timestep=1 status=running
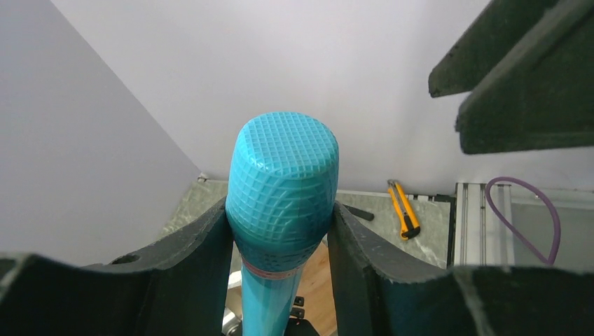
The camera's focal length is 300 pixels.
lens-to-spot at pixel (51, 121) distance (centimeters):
59.5
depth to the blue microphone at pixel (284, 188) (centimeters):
9.4
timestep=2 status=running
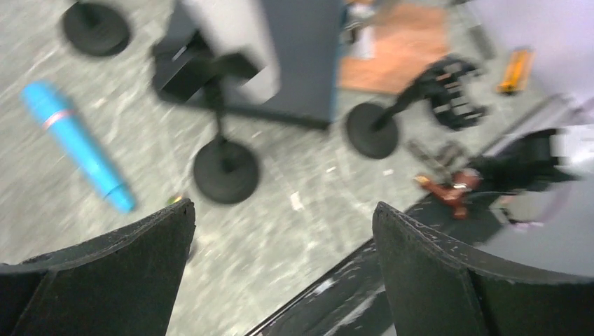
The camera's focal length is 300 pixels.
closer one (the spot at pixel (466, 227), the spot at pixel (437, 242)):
spot at pixel (437, 242)
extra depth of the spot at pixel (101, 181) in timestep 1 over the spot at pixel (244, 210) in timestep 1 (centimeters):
58.3
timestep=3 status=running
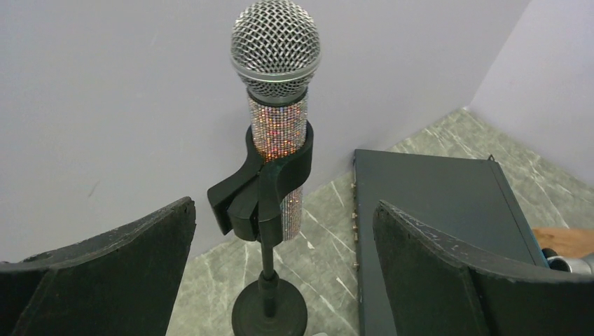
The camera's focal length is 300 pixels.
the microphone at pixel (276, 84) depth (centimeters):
16.2
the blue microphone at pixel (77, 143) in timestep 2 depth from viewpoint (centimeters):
43.7
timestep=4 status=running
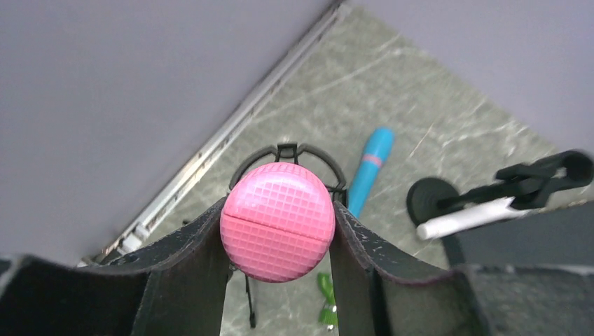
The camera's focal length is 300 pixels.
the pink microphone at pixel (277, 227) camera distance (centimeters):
10.7
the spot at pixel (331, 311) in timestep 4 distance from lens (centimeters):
46.2
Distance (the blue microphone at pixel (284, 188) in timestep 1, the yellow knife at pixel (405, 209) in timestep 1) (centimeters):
55.8
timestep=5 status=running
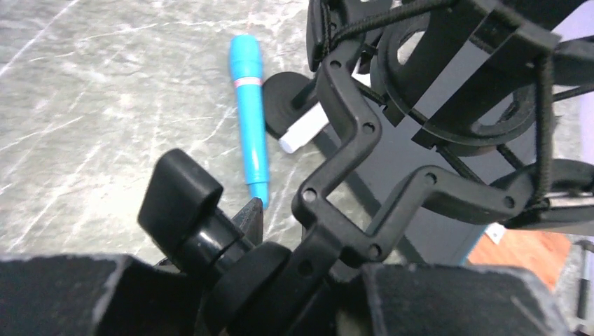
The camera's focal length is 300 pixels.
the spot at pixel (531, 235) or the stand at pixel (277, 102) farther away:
spot at pixel (531, 235)
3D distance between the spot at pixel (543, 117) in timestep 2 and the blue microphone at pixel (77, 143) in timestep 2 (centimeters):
87.9
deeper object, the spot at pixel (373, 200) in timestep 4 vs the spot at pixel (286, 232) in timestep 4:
spot at pixel (373, 200) in timestep 4
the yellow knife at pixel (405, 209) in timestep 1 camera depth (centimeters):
60.1
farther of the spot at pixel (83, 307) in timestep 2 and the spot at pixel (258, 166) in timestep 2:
spot at pixel (258, 166) in timestep 2
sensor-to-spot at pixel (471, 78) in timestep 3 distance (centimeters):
74.0
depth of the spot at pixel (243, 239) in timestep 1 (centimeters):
11.6
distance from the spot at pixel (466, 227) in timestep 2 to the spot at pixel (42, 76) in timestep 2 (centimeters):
76.2
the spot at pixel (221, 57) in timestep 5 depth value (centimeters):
43.2
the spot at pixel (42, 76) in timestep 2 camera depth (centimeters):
48.4
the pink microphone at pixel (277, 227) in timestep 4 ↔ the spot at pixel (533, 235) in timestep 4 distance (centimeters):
58.7
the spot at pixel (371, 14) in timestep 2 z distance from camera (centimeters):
52.5
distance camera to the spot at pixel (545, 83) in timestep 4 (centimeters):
55.0
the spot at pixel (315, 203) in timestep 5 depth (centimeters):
9.7
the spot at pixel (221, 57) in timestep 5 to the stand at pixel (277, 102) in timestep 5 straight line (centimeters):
10.3
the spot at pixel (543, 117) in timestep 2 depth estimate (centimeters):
64.3
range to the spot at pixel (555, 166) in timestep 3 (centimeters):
69.7
